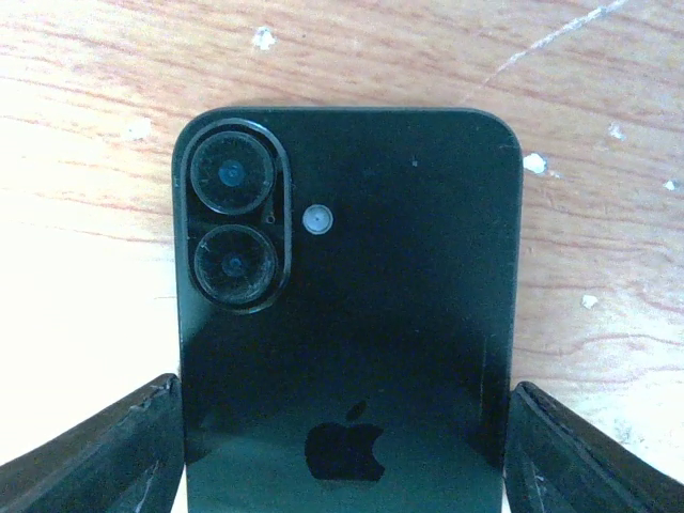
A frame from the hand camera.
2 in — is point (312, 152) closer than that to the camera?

nope

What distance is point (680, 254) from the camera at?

3.6 in

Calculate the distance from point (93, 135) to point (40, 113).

0.5 in

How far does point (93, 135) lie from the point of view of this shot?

3.6 in

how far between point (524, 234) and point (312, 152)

1.9 in

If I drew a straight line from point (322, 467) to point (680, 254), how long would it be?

3.6 in

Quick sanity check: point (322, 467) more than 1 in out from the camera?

yep

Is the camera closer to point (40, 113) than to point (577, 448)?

nope

